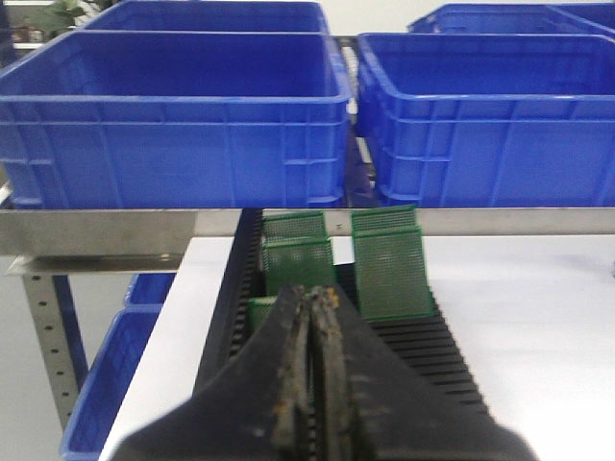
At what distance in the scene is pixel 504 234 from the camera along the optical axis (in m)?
0.617

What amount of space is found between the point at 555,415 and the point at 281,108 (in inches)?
14.95

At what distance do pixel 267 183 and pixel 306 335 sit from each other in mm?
478

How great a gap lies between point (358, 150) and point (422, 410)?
685mm

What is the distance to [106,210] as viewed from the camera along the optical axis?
1.896 ft

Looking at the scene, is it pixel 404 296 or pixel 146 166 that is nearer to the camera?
pixel 404 296

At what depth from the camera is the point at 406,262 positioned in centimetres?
39.6

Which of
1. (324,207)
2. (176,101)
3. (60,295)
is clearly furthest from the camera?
(60,295)

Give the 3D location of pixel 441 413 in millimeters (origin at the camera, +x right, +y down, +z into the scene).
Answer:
(18, 28, 64)

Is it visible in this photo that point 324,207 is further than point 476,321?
Yes

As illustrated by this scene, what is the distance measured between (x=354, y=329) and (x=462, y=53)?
80.7cm

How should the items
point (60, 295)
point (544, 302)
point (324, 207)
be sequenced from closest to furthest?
point (544, 302), point (324, 207), point (60, 295)

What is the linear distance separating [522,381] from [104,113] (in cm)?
48.2

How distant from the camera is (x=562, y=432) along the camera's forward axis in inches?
13.05

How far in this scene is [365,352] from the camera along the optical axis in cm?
8.6

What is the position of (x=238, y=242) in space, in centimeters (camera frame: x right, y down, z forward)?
(-5.7, 2.7, 38.3)

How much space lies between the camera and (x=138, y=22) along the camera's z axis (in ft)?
3.504

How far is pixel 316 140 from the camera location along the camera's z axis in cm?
54.9

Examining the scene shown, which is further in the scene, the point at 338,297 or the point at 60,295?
the point at 60,295

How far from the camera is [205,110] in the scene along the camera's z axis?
523mm

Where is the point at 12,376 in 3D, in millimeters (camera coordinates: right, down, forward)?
(-857, 487, 1376)

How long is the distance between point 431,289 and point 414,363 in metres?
0.163

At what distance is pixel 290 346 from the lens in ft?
0.300
